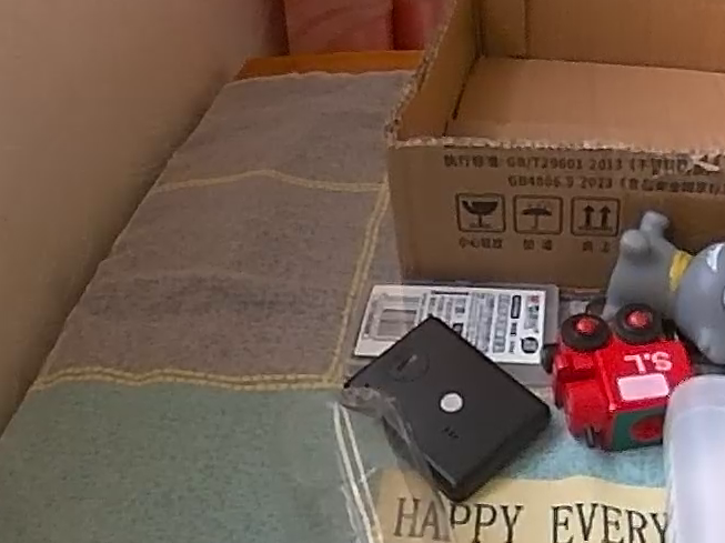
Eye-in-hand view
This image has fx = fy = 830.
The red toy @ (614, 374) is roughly 5.3 centimeters across.
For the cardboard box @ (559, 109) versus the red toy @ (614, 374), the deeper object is the cardboard box.
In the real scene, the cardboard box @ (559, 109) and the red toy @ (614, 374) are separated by 23.7 centimeters, point to point.
